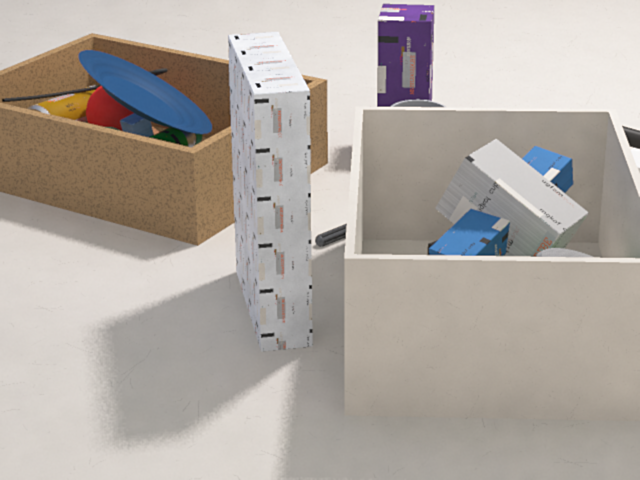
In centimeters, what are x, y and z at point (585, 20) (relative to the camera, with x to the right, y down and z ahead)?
(46.3, -38.3, 259.8)

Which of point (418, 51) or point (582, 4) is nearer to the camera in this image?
point (418, 51)

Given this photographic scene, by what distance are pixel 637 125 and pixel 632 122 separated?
0.01 metres

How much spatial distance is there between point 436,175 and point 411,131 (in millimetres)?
63

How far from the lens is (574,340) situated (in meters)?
1.40

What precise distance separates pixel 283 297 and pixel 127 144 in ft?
1.19

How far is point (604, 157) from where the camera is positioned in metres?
1.74

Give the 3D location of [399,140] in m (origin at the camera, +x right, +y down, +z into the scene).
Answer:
(0.093, -0.116, 1.738)

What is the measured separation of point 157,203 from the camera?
1.80 metres

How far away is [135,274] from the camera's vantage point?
5.648ft

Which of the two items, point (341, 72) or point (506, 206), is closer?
point (506, 206)

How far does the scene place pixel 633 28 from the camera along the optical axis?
100.57 inches

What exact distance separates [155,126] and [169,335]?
616mm

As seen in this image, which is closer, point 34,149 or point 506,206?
point 506,206

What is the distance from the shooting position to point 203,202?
1.78 meters

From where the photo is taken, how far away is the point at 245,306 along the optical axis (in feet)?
5.41

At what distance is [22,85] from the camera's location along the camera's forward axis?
2.04 metres
